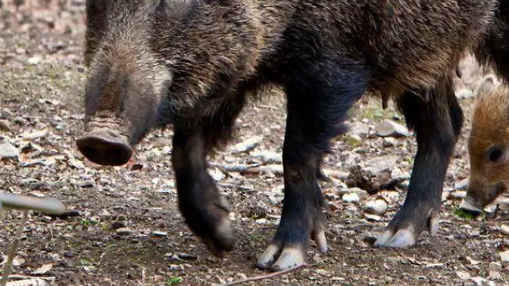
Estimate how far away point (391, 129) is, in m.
15.617
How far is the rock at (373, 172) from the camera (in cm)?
1371.9
